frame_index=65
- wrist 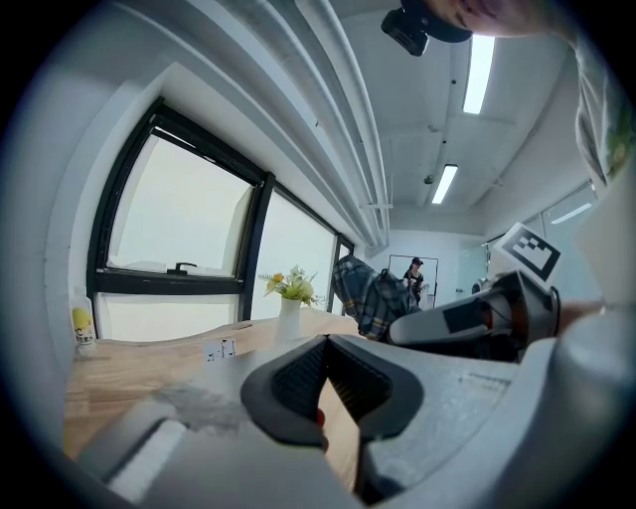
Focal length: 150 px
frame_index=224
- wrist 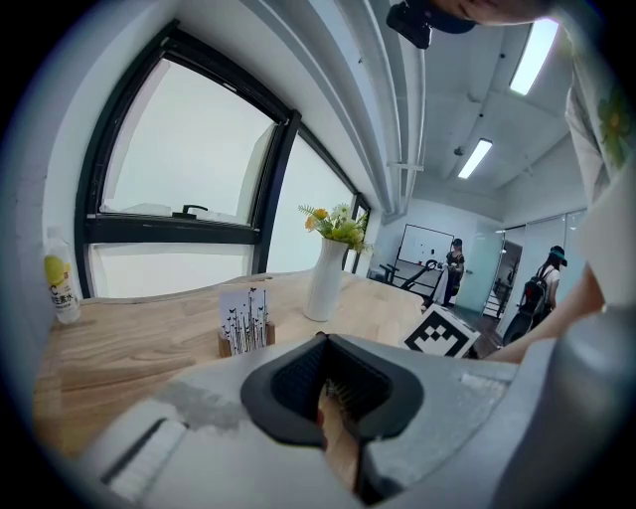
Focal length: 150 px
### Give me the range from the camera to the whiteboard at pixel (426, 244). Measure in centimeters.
278.8 centimetres or so.

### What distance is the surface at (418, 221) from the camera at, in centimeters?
Somewhere near 292.0 centimetres.

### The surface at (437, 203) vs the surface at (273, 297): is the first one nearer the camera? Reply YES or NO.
NO

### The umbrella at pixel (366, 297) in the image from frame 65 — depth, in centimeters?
15.4 centimetres from the camera.

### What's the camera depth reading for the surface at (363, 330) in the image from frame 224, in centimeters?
Roughly 40.6 centimetres from the viewpoint.

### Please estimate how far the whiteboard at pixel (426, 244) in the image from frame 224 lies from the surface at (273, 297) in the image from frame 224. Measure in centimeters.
Best guess: 335.6 centimetres.

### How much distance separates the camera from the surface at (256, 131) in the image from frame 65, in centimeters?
Approximately 64.4 centimetres.

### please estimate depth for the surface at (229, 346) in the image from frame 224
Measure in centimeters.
20.6 centimetres, roughly.

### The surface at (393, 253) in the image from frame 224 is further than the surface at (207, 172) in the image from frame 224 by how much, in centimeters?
The gap is 256.2 centimetres.

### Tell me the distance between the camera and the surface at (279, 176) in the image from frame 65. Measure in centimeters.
The surface at (279, 176) in the image from frame 65 sits about 108.6 centimetres away.

